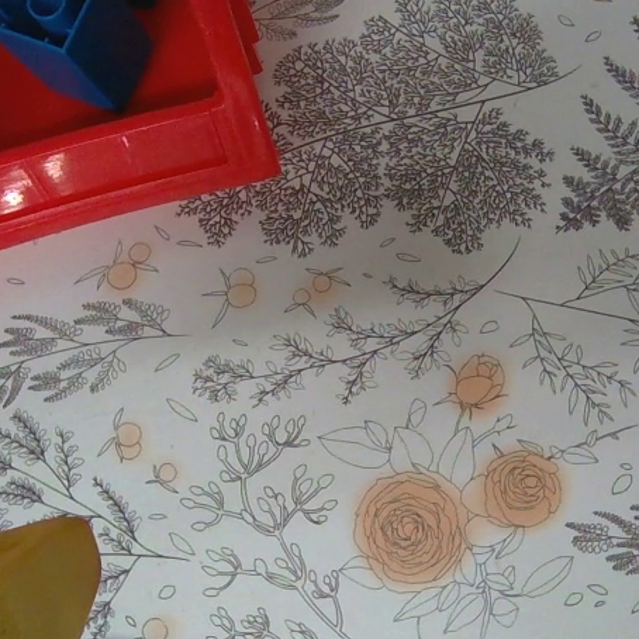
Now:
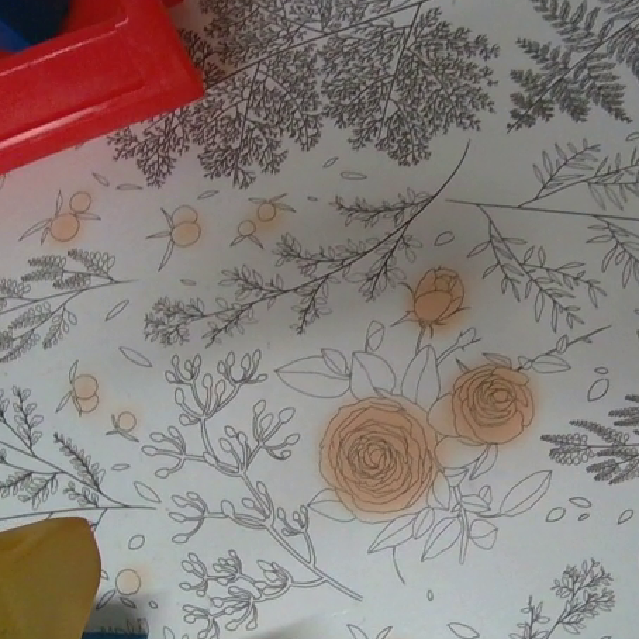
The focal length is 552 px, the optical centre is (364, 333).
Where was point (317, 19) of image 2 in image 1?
[385, 104]
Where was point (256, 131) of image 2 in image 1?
[318, 204]
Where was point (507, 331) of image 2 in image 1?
[541, 421]
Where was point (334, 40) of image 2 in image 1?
[399, 126]
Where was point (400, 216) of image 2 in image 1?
[450, 301]
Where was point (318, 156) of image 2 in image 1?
[376, 235]
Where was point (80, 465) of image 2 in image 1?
[117, 511]
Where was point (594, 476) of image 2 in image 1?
[612, 566]
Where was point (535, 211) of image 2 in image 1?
[576, 310]
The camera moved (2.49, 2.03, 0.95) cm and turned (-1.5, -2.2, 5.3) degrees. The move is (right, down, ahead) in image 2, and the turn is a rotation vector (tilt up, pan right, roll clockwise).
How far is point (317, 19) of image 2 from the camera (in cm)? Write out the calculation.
Same point in image 1: (385, 104)
Lens distortion: small
Without the rotation = (385, 104) rotated by (1.5, 2.2, -5.3) degrees = (384, 85)
Shift in x = 384 - 317 = 67 px
Pixels from centre = 384 - 364 = 20 px
Depth = (focal length × move right - pixels from centre × move ahead) / shift = (552 × 2.49 - 20 × 0.95) / 67 = (1374.48 - 19) / 67 = 1355.48 / 67 = 20.2 cm
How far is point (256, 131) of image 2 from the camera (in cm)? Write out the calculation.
Same point in image 1: (318, 204)
Lens distortion: small
Without the rotation = (318, 204) rotated by (1.5, 2.2, -5.3) degrees = (327, 193)
Shift in x = 327 - 256 = 71 px
Pixels from centre = 327 - 364 = -37 px
Depth = (focal length × move right - pixels from centre × move ahead) / shift = (552 × 2.49 - (-37) × 0.95) / 71 = (1374.48 - (-35.15)) / 71 = 1409.63 / 71 = 19.9 cm
